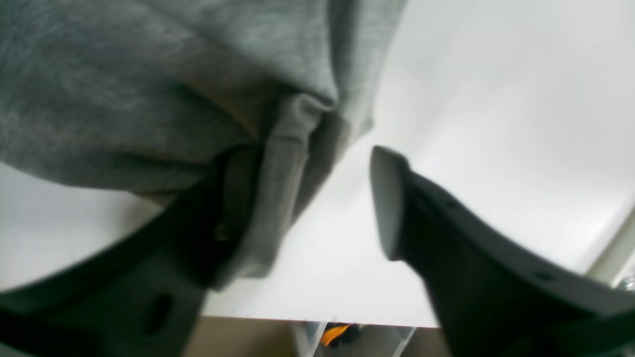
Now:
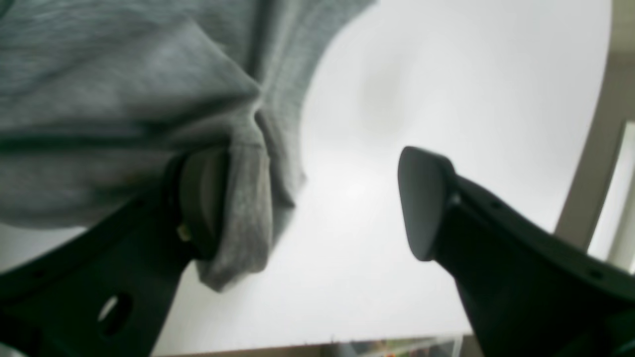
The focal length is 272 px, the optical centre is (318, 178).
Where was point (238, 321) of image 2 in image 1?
[236, 291]
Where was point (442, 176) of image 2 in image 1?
on the gripper
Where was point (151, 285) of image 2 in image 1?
on the gripper
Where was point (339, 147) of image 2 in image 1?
[416, 98]
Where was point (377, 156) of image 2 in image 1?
[458, 122]
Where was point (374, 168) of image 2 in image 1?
[448, 138]
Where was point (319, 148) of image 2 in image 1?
[390, 93]
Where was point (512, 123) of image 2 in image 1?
[622, 116]
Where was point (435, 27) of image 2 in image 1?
out of view
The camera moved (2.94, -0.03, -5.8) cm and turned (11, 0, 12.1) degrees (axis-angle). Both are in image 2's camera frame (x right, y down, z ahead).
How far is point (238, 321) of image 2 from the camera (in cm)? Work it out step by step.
Match in image 1: (236, 291)
Lens distortion: small
Corrected for the turn = (236, 291) rotated by (-11, 0, -12.1) degrees = (261, 375)
Parallax in y = 375 - 321 = 54 px
Pixels from centre = 375 - 178 = 197 px
Depth = (focal length · move down - pixels from centre · move ahead) / parallax = (272 · (-0.03) - 197 · (-5.8)) / 54 = (-8.16 - (-1142.6)) / 54 = 1134.44 / 54 = 21.0 cm
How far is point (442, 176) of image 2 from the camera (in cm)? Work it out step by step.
Match in image 1: it moves with the camera, so can't triangulate
Depth by eye ≈ 7.6 cm
